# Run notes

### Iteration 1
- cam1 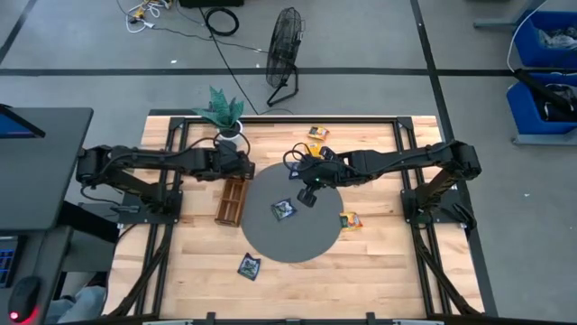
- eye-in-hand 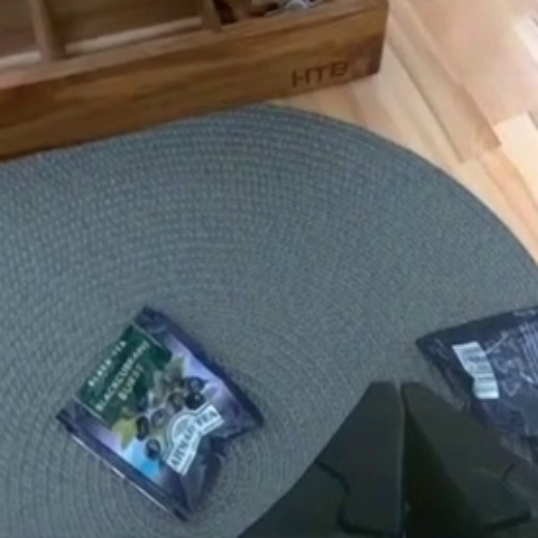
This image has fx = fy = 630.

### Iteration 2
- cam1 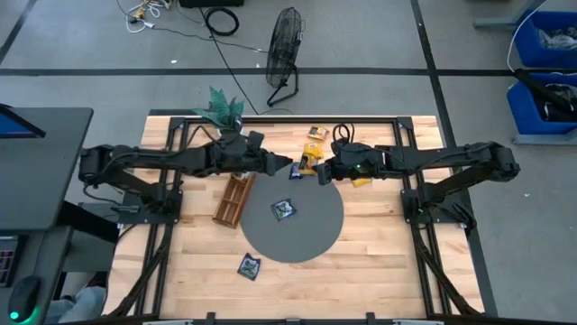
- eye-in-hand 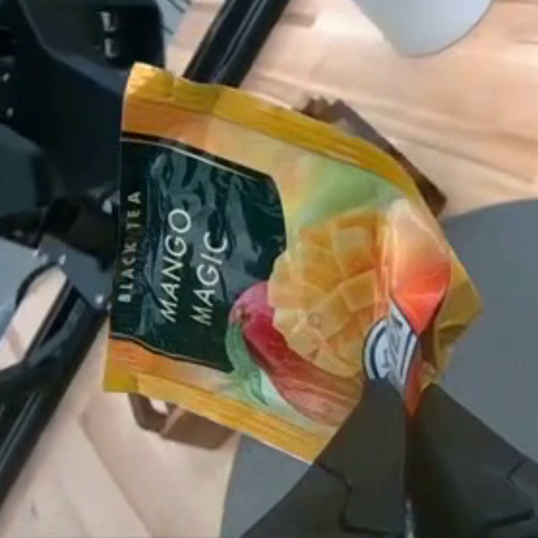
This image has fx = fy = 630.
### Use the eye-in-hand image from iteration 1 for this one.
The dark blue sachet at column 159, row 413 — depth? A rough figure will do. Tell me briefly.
Approximately 264 mm.

